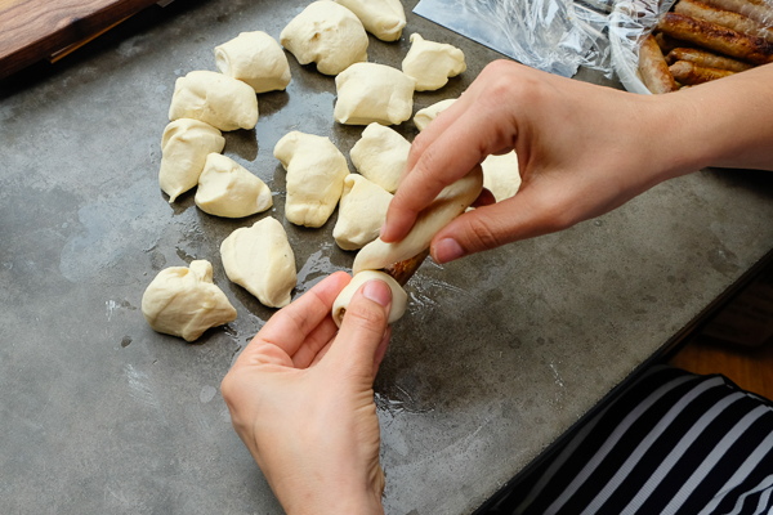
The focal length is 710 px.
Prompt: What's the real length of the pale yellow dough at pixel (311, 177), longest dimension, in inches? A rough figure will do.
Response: ~3 inches

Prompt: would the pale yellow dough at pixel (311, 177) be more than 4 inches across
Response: nope

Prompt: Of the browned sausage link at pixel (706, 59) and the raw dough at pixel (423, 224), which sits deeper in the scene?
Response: the browned sausage link

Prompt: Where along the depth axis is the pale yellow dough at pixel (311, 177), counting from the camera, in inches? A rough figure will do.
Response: ~20 inches

